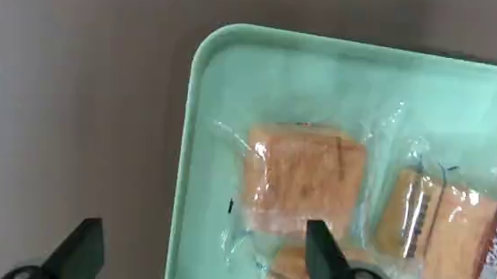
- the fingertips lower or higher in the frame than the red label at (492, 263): higher
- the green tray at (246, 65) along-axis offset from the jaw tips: 103 millimetres
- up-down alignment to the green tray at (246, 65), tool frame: 72 millimetres up
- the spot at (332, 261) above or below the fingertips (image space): below
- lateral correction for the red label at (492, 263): right
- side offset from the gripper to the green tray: 22 millimetres right
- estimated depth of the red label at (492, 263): 249 millimetres
